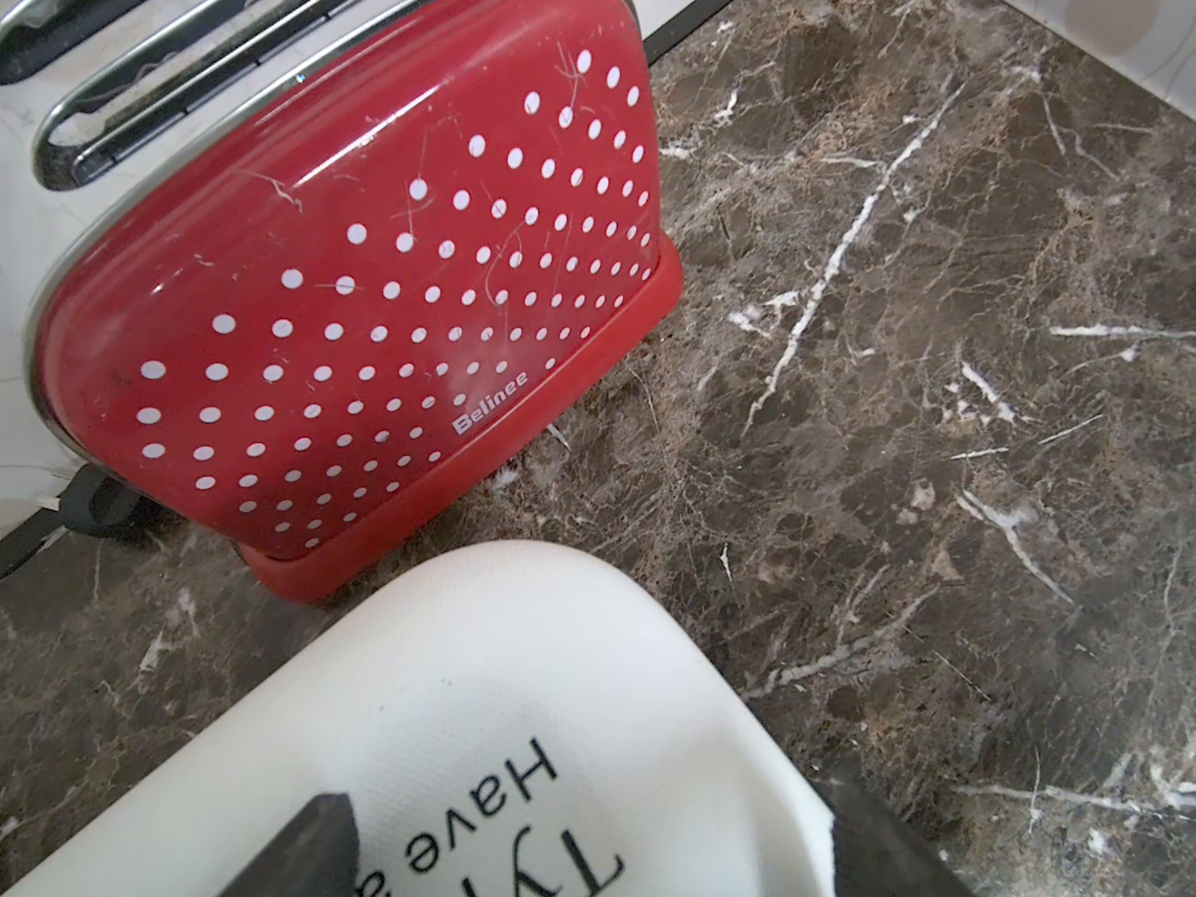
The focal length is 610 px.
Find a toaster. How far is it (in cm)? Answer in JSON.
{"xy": [299, 166], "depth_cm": 17.5}
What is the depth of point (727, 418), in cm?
34.5
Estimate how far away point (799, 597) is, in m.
0.31
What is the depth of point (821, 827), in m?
0.10
